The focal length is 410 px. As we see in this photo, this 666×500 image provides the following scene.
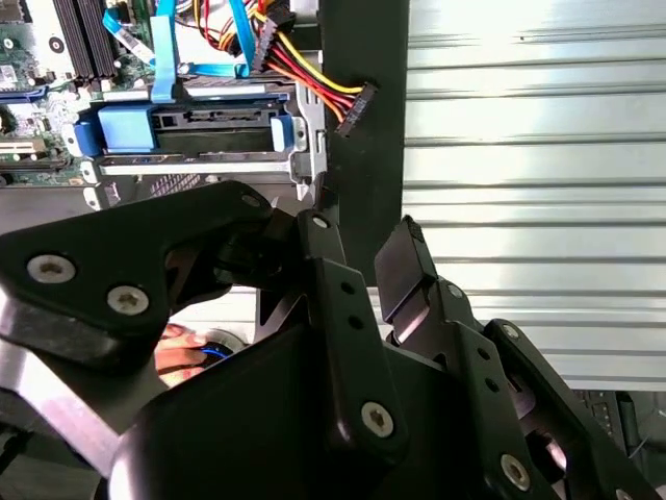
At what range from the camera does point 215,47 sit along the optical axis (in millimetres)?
291

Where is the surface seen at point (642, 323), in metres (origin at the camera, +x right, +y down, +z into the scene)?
(0.329, 0.080, 0.431)

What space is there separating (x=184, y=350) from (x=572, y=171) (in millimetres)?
425

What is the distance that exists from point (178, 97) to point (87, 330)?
128 millimetres

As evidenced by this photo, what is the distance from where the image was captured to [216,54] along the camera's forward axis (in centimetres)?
32.8

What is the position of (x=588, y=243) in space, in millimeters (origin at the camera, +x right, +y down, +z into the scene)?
(247, -5, 392)

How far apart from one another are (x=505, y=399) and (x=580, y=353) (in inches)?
17.77

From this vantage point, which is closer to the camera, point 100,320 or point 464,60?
point 100,320

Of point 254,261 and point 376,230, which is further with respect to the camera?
point 376,230

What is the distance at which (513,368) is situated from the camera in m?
0.109

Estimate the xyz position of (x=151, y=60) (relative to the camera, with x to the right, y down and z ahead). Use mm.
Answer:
(-123, -128, 280)

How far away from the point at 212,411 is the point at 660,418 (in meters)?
0.783

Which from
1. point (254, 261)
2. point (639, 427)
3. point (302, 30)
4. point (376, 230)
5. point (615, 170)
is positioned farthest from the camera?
point (639, 427)

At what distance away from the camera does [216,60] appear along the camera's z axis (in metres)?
0.330

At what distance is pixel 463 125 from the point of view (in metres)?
0.349

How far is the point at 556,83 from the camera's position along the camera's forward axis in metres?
0.327

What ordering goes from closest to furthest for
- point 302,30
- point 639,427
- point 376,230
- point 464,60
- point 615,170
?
point 302,30 < point 376,230 < point 464,60 < point 615,170 < point 639,427

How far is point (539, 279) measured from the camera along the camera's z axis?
1.368ft

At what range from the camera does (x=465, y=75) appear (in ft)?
1.085

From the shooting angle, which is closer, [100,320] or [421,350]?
[100,320]

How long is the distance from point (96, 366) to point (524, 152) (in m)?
0.371

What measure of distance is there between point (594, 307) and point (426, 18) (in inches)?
13.13

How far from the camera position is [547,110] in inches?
13.29
